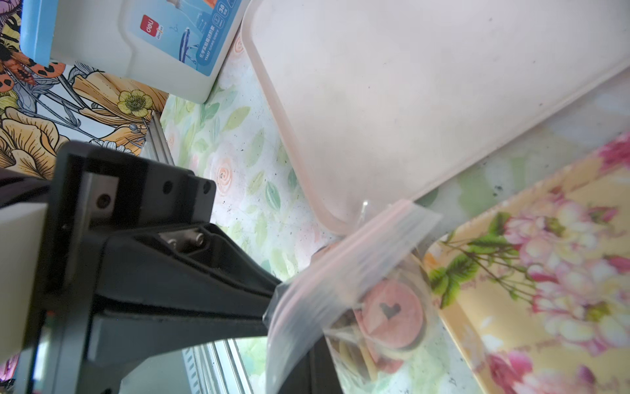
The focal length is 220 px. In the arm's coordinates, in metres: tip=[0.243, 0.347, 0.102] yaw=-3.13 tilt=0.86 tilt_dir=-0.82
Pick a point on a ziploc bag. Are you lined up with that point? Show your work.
Ziploc bag: at (300, 327)
Going straight down, the gripper lands at: (310, 332)
Gap right in the picture ≈ 0.008 m (as if seen from straight overhead; perspective puts the point's pixel left of the landing spot)
Gap up in the picture ≈ 0.009 m
Picture right, in the arm's axes = (cos(yaw), sin(yaw)) = (cos(-3.13), sin(-3.13)) = (-1.000, -0.012)
Picture up, in the arm's axes = (-sin(yaw), cos(yaw)) = (0.012, -1.000)
Move = gap right × picture right + gap up × picture up = 0.008 × (-1.000, -0.012) + 0.009 × (0.012, -1.000) = (-0.008, -0.009) m
New position = tip + move = (0.243, 0.347) + (-0.008, -0.009) = (0.235, 0.338) m
Length of the move = √((-0.008)² + (-0.009)²) = 0.012 m
Lined up (within 0.02 m)? 0.012 < 0.02, so yes
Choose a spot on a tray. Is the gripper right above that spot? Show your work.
Tray: at (528, 271)
Going straight down, the gripper lands at: (310, 332)
Gap right in the picture ≈ 0.079 m
Gap up in the picture ≈ 0.022 m
Picture right, in the arm's axes = (cos(yaw), sin(yaw)) = (cos(-3.13), sin(-3.13)) = (-1.000, -0.012)
Picture up, in the arm's axes = (-sin(yaw), cos(yaw)) = (0.012, -1.000)
Move = gap right × picture right + gap up × picture up = 0.079 × (-1.000, -0.012) + 0.022 × (0.012, -1.000) = (-0.079, -0.023) m
New position = tip + move = (0.243, 0.347) + (-0.079, -0.023) = (0.164, 0.324) m
Length of the move = √((-0.079)² + (-0.023)²) = 0.082 m
Lined up (within 0.02 m)? 0.082 ≥ 0.02, so no
